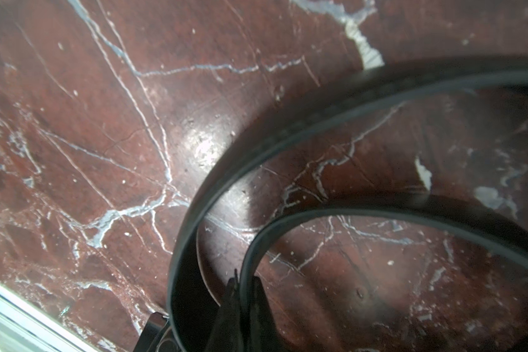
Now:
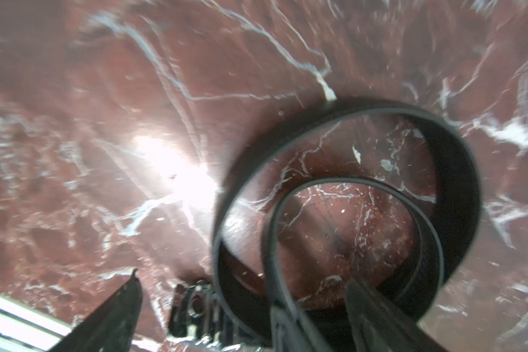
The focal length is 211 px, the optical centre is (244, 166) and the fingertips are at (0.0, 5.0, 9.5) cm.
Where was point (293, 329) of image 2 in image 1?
out of view
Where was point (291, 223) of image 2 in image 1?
[302, 266]
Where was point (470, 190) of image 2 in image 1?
out of view
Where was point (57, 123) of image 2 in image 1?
[0, 108]
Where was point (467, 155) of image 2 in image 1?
out of view
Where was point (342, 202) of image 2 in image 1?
[391, 249]
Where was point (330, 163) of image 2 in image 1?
[370, 186]
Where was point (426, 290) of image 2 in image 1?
out of view
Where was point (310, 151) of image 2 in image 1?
[333, 162]
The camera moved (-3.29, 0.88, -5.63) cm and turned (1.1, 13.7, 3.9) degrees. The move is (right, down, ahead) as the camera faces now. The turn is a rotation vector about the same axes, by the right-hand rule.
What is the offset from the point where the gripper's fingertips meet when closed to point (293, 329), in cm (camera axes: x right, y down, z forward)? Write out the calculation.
Match in image 1: out of view, so can't triangulate
Depth ≈ 12.5 cm
Right of the camera ≈ 2.9 cm
Down from the camera ≈ 9.1 cm
Offset = (right, down, depth) - fingertips = (2.9, 9.1, 12.5) - (0.0, 5.0, 9.5) = (2.9, 4.1, 3.0) cm
Is that point where the fingertips would close? no
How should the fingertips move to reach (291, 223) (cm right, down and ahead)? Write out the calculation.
Match in image 1: (302, 266)
Lens distortion: small
Without the rotation = (302, 266) rotated by (-1.1, -13.7, -3.9) degrees = (257, 265)
Parallax in y = 265 - 223 = 42 px
Pixels from centre = 265 - 166 = 99 px
Depth = (focal length * move down - pixels from centre * move ahead) / parallax = (211 * 0.88 - 99 * (-5.63)) / 42 = (185.68 - (-557.37)) / 42 = 743.05 / 42 = 17.7 cm
Right of the camera ≈ 4.0 cm
Down from the camera ≈ 4.5 cm
Offset = (right, down, depth) - fingertips = (4.0, 4.5, 17.7) - (0.0, 5.0, 9.5) = (4.0, -0.5, 8.2) cm
Is that point where the fingertips would close? no
